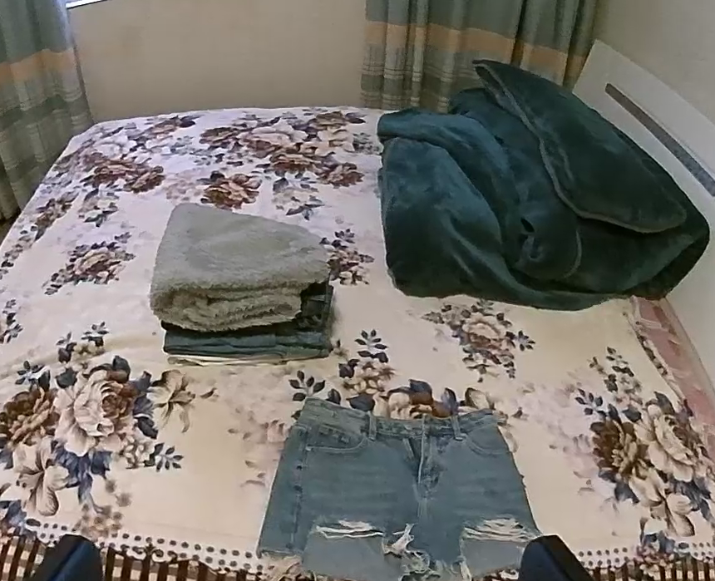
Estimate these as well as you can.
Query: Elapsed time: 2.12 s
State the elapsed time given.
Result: The elapsed time is 2.12 s.
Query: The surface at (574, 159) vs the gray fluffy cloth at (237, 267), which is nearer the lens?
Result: the gray fluffy cloth at (237, 267)
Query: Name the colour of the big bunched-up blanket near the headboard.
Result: Dark teal green
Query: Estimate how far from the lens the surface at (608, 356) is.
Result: I'd estimate 107.0 cm.
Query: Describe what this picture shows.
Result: A bed with a floral cover holds a stack of folded fabric items, a bunched-up dark blanket and a pair of ripped denim shorts.
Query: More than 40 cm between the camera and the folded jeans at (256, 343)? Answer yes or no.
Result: Yes
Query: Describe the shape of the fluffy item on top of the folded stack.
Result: It is folded into a roughly rectangular block with rounded edges.
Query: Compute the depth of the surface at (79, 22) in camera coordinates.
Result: Its depth is about 166.4 cm.
